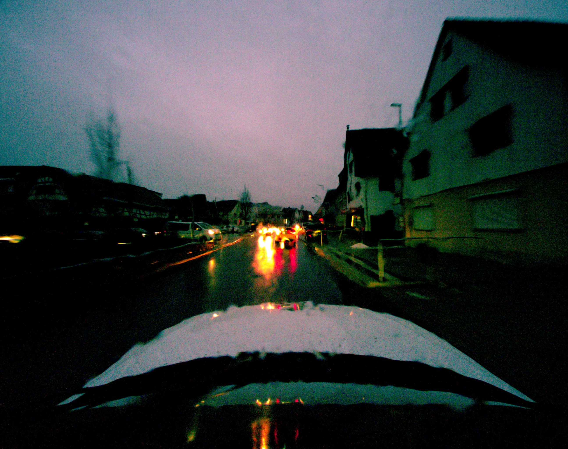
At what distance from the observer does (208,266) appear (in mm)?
8057

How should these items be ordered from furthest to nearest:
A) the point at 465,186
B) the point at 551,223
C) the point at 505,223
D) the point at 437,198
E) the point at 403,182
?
1. the point at 403,182
2. the point at 437,198
3. the point at 465,186
4. the point at 505,223
5. the point at 551,223

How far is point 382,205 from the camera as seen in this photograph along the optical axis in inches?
708

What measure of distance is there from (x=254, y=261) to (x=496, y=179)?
919 centimetres

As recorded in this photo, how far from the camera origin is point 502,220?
7025mm

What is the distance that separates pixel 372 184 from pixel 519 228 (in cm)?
1209

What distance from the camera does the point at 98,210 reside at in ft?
110

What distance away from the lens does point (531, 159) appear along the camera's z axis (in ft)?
20.0

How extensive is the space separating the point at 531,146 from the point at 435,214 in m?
4.54

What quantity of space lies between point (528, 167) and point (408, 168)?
6359 millimetres

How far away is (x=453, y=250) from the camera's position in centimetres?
913

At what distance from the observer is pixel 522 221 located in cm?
644

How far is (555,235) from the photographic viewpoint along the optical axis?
567cm

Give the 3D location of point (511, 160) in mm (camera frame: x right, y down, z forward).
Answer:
(6962, -1914, 6610)

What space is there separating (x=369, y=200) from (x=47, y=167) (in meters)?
44.2

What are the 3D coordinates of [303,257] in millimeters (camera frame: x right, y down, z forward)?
(740, 1605, 10151)

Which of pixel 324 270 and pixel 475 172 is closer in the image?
pixel 324 270

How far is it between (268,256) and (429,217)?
327 inches

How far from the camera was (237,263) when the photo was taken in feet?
28.8

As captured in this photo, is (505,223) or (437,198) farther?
(437,198)

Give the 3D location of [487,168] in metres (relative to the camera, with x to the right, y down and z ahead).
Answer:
(6.99, -1.89, 7.45)

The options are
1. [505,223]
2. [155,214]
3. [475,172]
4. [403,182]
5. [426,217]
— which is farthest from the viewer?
[155,214]
